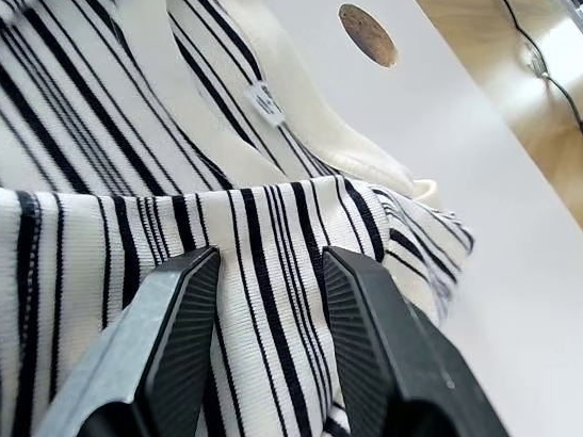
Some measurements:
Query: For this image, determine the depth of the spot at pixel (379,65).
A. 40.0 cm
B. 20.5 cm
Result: B
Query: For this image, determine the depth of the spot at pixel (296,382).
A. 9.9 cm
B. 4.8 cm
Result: A
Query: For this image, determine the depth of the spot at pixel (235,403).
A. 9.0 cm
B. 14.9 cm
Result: A
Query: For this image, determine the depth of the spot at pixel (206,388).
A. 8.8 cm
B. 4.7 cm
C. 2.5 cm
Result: A
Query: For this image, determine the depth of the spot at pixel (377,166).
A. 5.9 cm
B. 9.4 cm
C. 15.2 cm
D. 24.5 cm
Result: C
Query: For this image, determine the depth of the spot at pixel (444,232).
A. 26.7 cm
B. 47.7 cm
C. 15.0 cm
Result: C
